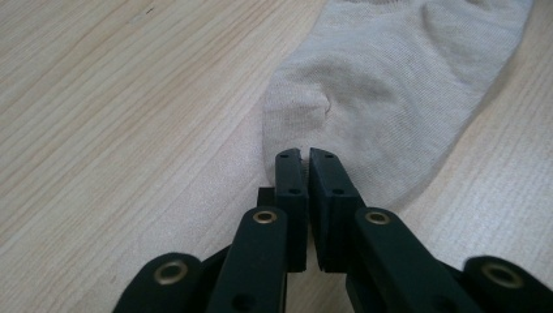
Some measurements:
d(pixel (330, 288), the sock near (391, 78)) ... 3.1in.
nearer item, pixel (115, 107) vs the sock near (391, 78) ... The sock near (391, 78).
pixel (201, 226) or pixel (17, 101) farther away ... Pixel (17, 101).
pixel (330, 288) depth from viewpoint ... 4.0in.
